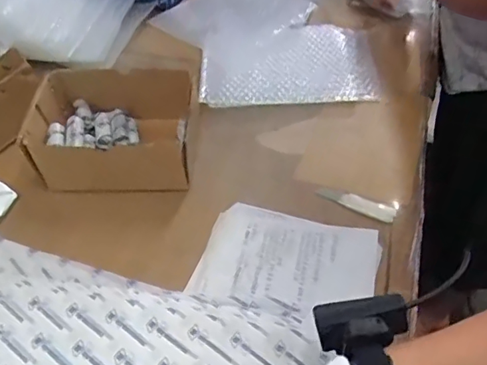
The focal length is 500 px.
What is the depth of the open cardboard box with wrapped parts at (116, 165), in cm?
69.9
